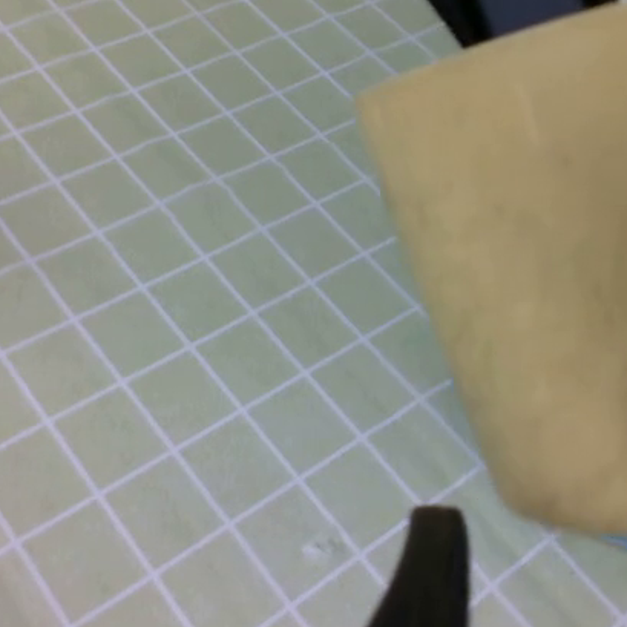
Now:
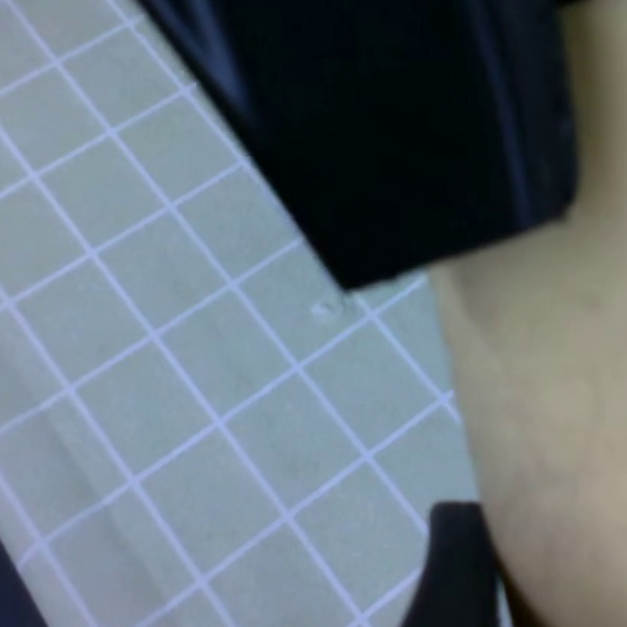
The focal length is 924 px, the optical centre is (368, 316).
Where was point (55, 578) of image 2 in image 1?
out of view
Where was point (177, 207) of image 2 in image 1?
[179, 451]
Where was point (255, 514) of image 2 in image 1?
out of view
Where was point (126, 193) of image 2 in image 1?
[132, 438]
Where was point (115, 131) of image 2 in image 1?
[125, 380]
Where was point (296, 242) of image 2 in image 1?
[289, 485]
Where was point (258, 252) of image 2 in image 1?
[253, 494]
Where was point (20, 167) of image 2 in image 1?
[35, 413]
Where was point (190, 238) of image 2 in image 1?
[191, 480]
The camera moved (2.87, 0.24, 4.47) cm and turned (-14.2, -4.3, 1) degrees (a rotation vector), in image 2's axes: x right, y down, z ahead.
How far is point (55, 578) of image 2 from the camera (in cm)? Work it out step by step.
In image 1: out of view, so can't triangulate
Depth ~ 35.6 cm
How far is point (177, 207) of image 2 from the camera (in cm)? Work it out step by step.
In image 1: (179, 451)
Lens distortion: small
Corrected for the turn = (179, 451) rotated by (14.2, 4.3, -1) degrees = (252, 223)
Shift in x = 252 - 177 = 75 px
Pixels from centre = 252 - 368 = -116 px
Depth = (focal length * move right - pixels from centre * move ahead) / shift = (924 * 2.87 - (-116) * 4.47) / 75 = (2651.88 - (-518.52)) / 75 = 3170.4 / 75 = 42.3 cm
